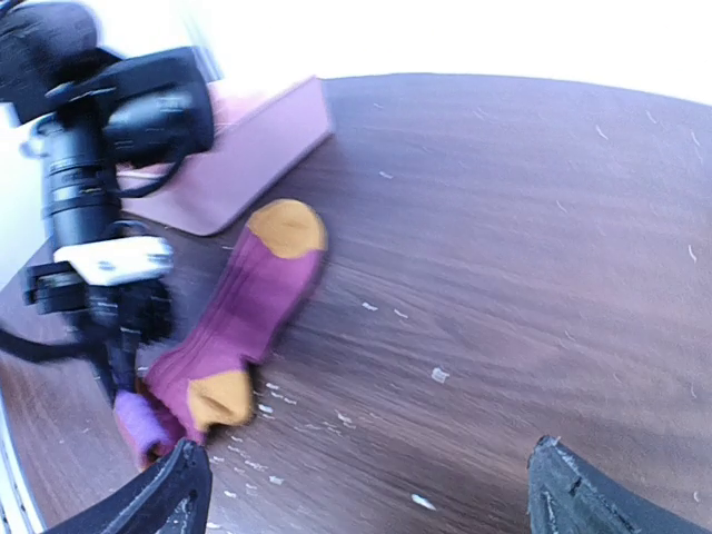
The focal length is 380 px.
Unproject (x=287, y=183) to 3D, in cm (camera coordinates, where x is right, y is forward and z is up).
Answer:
(-7.8, 38.8, 8.6)

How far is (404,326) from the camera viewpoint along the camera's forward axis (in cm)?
22.3

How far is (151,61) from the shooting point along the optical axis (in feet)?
0.552

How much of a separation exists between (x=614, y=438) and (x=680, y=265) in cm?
13.3

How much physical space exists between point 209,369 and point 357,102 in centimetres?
42.6

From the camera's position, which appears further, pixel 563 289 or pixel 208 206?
pixel 208 206

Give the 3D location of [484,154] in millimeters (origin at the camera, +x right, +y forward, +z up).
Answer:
(116, 332, 104)

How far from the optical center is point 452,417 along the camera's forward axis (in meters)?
0.175

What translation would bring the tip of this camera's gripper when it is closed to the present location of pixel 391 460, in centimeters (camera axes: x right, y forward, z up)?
(1.3, 7.5, -4.1)

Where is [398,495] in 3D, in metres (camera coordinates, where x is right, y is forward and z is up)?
(0.017, 0.153, -0.108)

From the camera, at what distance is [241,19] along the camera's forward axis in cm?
66.2

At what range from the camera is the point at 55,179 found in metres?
0.174

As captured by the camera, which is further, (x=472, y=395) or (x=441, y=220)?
(x=441, y=220)

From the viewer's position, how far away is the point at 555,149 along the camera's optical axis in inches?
12.23

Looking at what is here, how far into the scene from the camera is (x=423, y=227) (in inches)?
11.07

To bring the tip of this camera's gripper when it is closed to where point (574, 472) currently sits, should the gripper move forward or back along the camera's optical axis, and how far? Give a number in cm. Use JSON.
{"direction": "back", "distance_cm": 2.5}

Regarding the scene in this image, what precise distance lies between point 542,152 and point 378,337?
23.2cm

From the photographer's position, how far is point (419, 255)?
261mm

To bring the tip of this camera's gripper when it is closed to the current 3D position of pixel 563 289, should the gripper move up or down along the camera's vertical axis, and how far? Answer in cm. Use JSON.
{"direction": "up", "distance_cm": 3.9}

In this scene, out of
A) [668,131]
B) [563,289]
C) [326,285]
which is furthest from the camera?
[668,131]

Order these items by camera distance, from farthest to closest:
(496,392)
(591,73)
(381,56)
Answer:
(381,56) → (591,73) → (496,392)

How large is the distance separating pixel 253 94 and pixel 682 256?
49.8cm

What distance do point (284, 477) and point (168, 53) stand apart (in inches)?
9.53

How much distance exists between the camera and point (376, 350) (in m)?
0.216

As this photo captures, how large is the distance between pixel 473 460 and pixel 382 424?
5.1 cm

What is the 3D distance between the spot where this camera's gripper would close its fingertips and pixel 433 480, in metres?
0.084

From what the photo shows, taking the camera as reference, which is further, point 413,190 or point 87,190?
point 413,190
